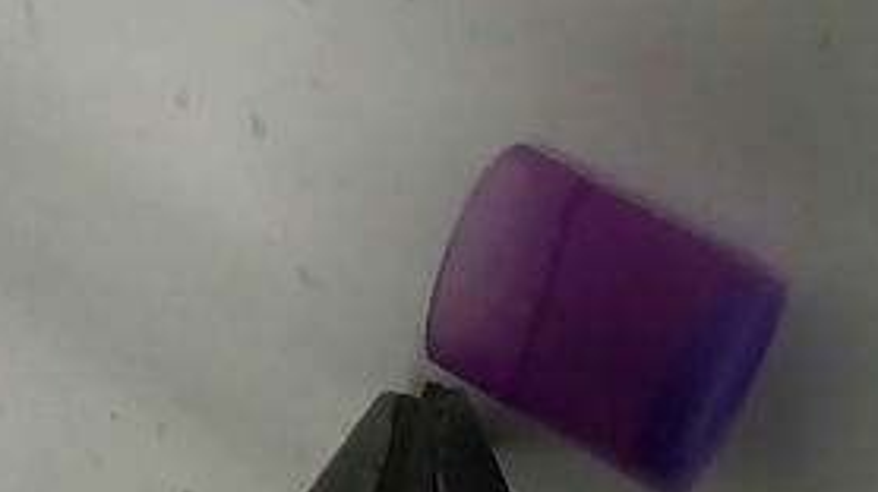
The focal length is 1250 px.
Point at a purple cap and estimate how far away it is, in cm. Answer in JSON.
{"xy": [623, 326], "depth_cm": 12.4}
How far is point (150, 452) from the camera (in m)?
0.19
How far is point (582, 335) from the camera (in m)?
0.13
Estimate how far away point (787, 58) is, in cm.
11.6
